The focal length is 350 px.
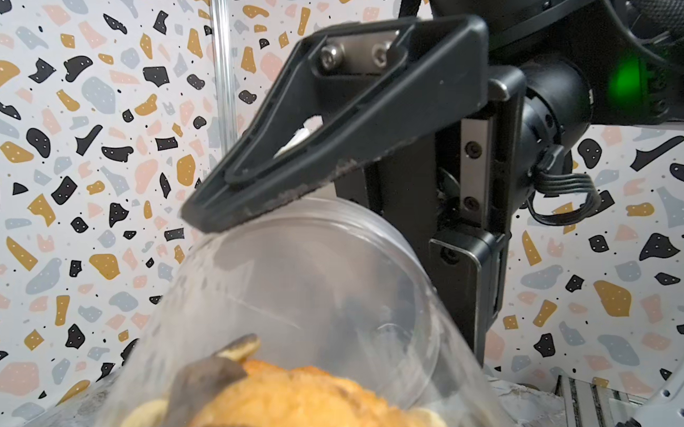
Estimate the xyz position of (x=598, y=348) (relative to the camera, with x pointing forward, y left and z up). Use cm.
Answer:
(63.4, -42.9, -21.6)

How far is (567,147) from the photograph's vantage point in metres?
0.169

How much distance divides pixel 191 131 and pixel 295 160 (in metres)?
0.759

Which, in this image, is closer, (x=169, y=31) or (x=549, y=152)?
(x=549, y=152)

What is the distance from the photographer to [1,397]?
1.572ft

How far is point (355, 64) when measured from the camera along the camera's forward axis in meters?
0.114

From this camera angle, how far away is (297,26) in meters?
0.747

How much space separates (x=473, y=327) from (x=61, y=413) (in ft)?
2.177

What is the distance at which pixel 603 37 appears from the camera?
176 mm

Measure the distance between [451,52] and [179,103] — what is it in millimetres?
753

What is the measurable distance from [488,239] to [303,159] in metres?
0.083

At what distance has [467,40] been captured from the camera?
9.3cm

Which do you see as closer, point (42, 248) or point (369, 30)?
point (369, 30)

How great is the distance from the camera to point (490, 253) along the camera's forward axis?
0.134 meters

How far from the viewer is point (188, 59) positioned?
0.731 meters

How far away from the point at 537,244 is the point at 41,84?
33.11 inches

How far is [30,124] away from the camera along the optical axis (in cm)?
49.6

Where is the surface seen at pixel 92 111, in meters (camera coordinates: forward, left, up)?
(0.573, 0.429, 0.163)

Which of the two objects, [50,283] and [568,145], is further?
[50,283]

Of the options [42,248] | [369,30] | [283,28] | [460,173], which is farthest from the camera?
[283,28]

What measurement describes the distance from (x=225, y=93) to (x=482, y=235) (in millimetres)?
799

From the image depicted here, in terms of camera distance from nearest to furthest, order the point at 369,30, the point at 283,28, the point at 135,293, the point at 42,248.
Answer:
the point at 369,30
the point at 42,248
the point at 135,293
the point at 283,28

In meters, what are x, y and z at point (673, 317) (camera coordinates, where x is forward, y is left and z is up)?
(0.578, -0.494, -0.148)
